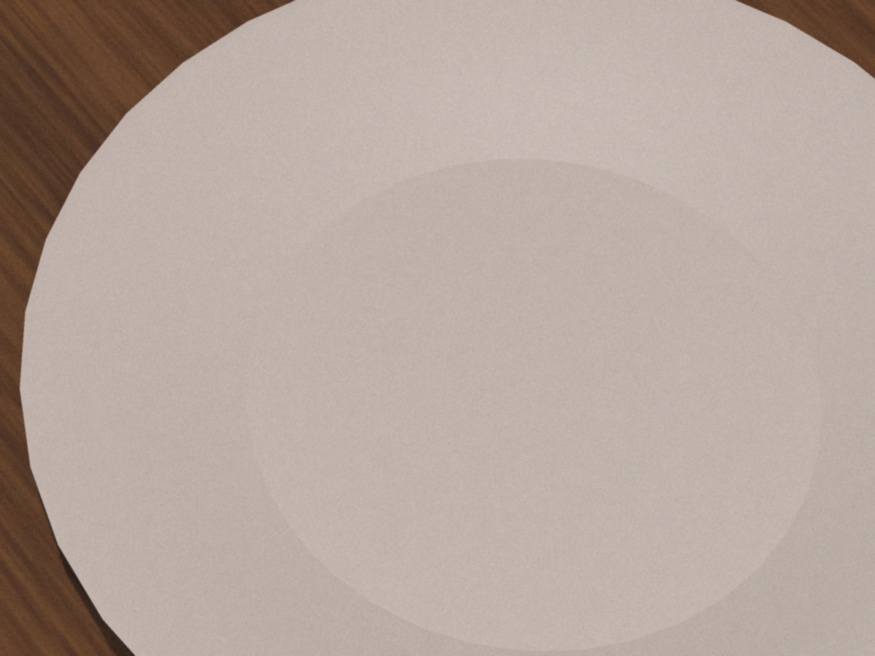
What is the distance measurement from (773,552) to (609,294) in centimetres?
7.8

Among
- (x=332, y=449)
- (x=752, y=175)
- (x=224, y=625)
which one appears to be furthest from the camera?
(x=752, y=175)

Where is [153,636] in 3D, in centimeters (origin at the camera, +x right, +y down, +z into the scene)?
(-6.0, 6.5, 50.9)

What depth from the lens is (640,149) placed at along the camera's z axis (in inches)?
23.79

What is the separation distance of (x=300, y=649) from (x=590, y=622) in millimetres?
65

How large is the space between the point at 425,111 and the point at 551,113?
0.03 meters

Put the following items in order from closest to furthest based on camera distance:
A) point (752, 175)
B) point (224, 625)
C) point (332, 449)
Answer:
1. point (224, 625)
2. point (332, 449)
3. point (752, 175)

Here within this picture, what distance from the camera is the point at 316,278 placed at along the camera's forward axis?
58.2 centimetres

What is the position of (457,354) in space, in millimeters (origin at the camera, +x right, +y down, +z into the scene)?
(5, 6, 572)

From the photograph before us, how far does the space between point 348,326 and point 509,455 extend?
0.05 m

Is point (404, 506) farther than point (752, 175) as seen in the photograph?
No

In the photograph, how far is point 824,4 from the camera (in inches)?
25.26

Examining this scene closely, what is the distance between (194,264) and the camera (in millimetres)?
575

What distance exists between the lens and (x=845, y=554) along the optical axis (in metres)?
0.54

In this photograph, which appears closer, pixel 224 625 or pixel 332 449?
pixel 224 625

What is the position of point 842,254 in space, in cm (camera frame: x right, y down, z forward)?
(9.9, -1.8, 58.5)

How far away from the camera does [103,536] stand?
524 mm

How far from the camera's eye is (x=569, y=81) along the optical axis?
1.999 ft

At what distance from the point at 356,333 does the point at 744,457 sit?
0.316 feet

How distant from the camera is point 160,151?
1.910ft

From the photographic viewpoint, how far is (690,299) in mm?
583

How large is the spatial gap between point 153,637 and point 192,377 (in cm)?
7.4
